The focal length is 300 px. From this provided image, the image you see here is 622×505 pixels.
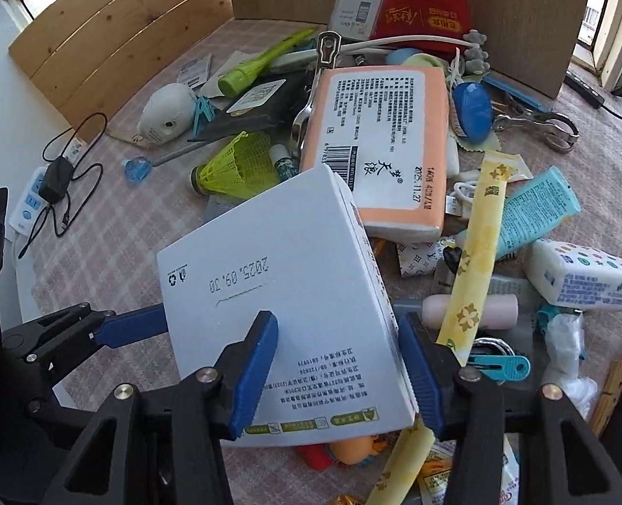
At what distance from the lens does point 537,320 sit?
13.2 cm

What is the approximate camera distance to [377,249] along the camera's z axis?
0.17 m

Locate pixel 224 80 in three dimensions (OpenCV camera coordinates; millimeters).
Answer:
(-89, -167, 245)

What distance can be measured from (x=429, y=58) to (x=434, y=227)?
0.18 metres

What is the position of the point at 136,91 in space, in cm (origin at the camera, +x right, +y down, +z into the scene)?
(-31.5, -27.4, 39.3)

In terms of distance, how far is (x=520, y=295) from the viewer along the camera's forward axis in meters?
0.14

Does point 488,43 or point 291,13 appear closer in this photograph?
point 488,43

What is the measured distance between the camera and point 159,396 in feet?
0.23

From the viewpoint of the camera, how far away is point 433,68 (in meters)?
0.14

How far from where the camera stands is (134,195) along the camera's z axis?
0.889ft

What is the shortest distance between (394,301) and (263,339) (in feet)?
0.31

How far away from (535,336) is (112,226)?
375 millimetres

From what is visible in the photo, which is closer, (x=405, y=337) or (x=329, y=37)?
(x=405, y=337)

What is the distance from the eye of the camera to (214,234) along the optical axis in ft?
0.44

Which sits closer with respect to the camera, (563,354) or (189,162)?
(563,354)

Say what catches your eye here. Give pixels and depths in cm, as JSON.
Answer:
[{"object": "orange-edged tissue pack", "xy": [380, 148], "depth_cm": 14.8}, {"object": "yellow flower-print stick packet", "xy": [474, 266], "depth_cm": 12.5}, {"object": "white pocket-tissue packet", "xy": [586, 275], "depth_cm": 9.9}, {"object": "teal tube", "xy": [534, 214], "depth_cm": 14.1}]

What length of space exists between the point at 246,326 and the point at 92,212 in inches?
11.82

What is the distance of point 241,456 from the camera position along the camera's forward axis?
6.07 inches
